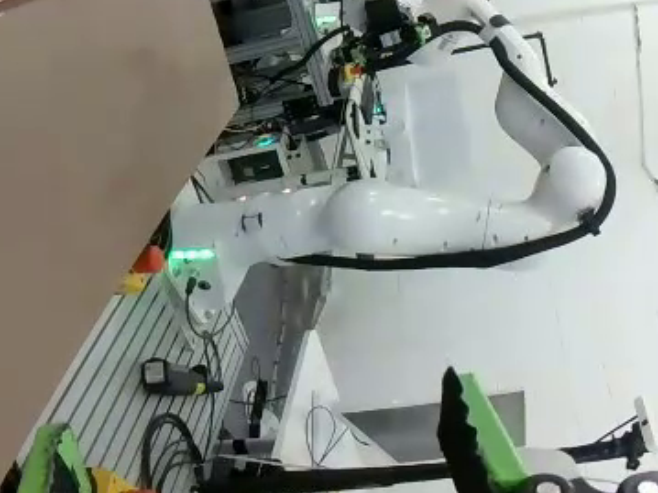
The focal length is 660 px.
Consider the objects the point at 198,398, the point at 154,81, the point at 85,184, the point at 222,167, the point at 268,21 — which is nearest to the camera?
the point at 85,184

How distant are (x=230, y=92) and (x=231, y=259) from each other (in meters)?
0.296

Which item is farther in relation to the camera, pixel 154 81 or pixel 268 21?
pixel 268 21

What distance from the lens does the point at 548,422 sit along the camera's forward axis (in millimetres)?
3109

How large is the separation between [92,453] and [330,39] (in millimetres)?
2210

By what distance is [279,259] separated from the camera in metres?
1.098

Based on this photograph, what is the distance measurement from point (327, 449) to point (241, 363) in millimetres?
282

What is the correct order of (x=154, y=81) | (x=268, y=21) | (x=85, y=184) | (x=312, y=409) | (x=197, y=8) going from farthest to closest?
(x=268, y=21)
(x=312, y=409)
(x=197, y=8)
(x=154, y=81)
(x=85, y=184)

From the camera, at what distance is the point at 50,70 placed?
62.0 cm

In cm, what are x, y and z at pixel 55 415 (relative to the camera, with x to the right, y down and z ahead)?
(-34.0, 21.4, 76.6)

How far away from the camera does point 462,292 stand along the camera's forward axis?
4152 millimetres

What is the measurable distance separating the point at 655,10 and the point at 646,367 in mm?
2449

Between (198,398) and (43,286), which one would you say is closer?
(43,286)

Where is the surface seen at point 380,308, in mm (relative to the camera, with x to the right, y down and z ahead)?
(333, 401, 4256)

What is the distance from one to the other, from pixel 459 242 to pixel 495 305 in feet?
10.030

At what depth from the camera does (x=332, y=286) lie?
4.618 m

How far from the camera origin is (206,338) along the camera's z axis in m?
1.207

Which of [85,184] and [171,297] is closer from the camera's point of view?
[85,184]

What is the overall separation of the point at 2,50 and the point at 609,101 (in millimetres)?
4621

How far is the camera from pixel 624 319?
137.44 inches

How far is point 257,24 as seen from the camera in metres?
2.752

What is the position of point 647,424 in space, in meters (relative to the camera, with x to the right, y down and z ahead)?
(0.376, 0.208, 0.700)

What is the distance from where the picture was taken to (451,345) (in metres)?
3.776
